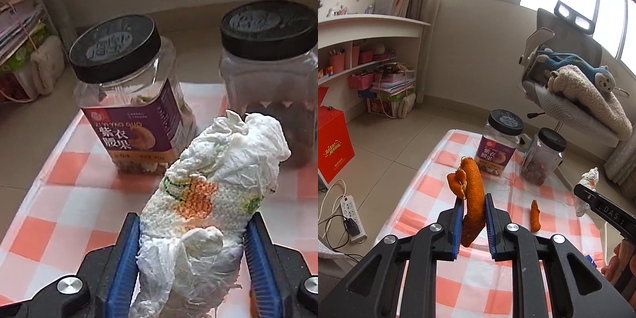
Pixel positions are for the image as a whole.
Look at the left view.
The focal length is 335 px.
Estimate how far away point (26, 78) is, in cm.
109.1
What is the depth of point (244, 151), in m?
0.120
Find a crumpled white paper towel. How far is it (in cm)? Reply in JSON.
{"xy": [206, 209], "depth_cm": 11.2}
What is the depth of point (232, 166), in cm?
11.8
